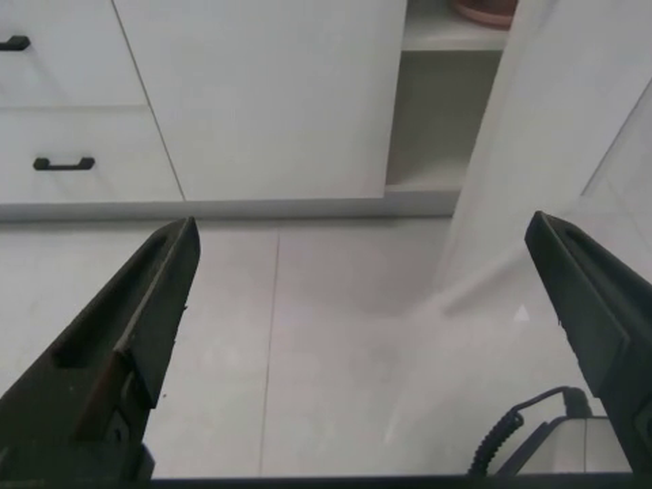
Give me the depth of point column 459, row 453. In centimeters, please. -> about 69.4 centimeters
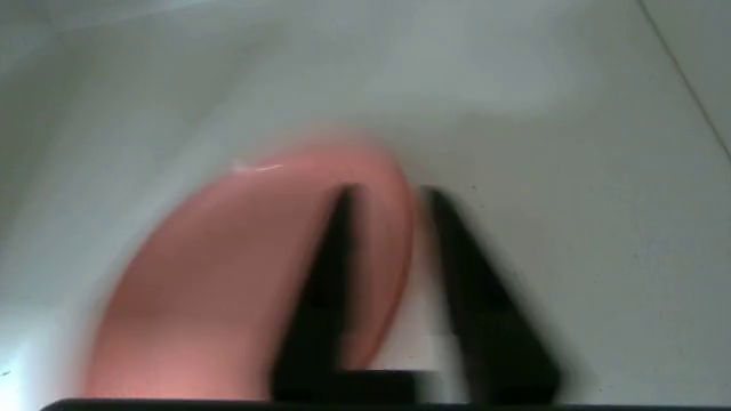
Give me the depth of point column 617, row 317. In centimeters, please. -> about 15.7 centimeters
